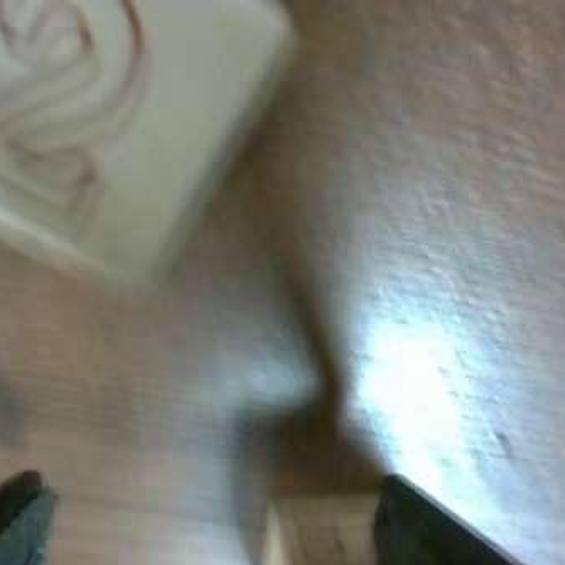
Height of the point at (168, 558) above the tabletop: 0 mm.
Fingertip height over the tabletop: 15 mm.
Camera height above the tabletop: 83 mm.
